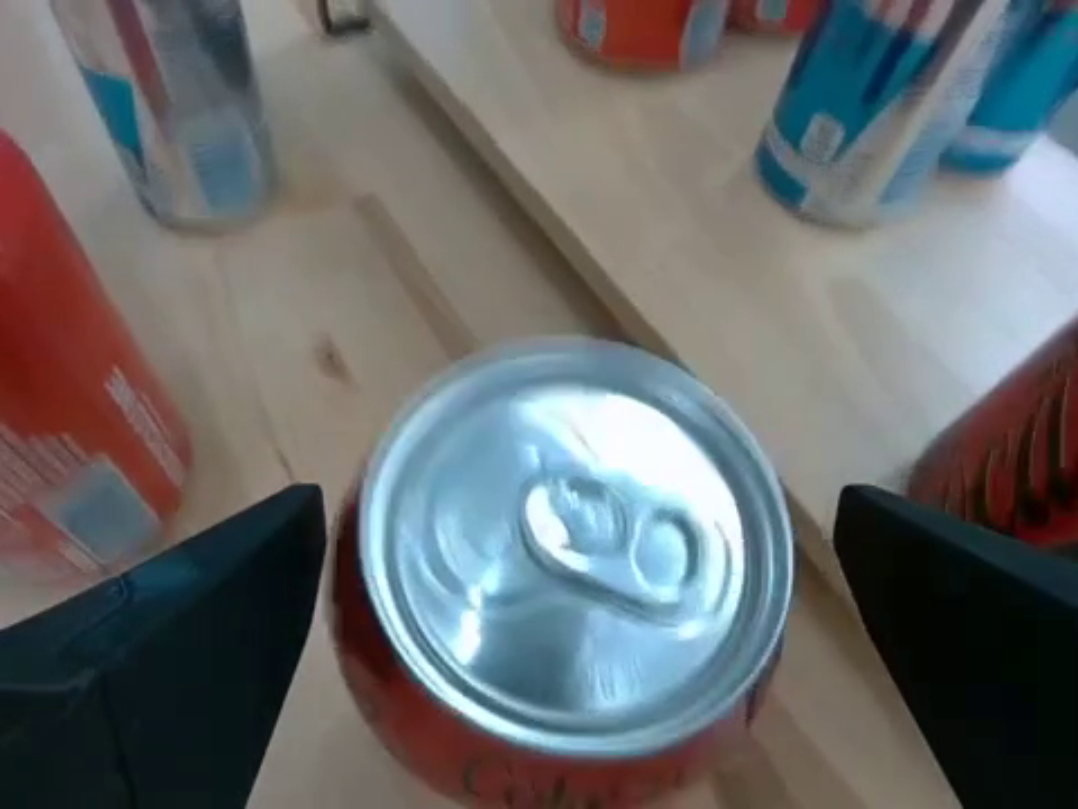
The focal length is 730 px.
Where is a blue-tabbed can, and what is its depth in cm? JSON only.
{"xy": [897, 55], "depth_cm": 18.7}
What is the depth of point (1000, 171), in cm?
25.6
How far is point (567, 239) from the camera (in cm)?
22.9
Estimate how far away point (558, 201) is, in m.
0.233
